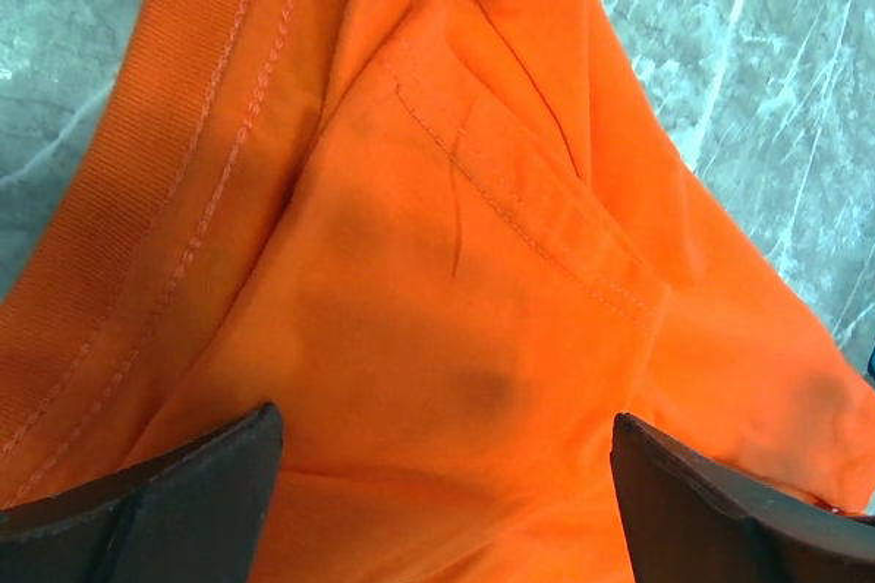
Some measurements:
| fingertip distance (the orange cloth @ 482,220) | 2.4 inches |
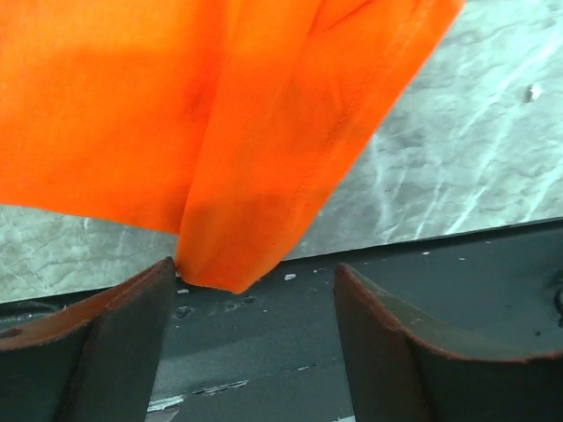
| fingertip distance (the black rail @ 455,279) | 5.2 inches |
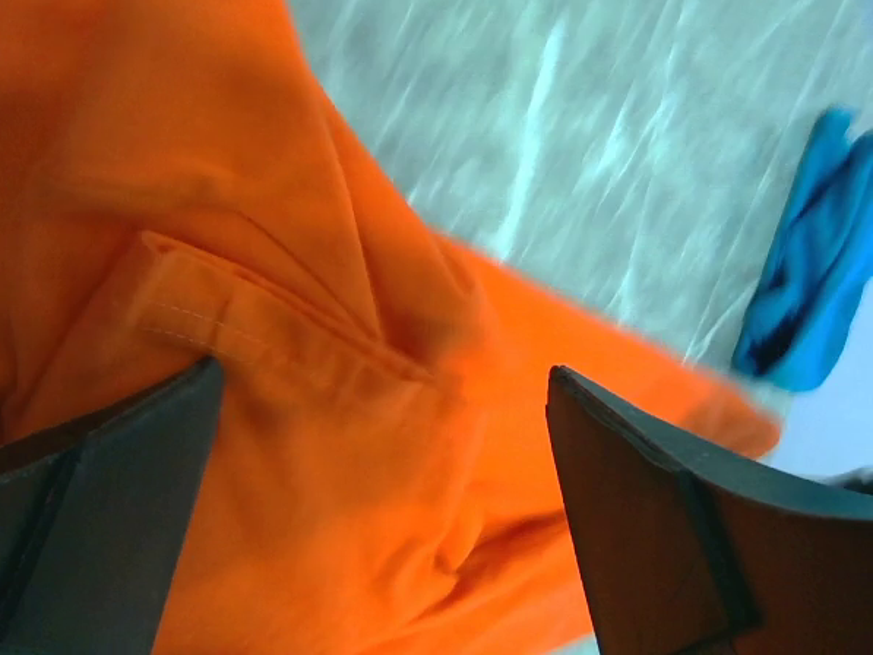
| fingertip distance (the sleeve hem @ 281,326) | 1.1 inches |
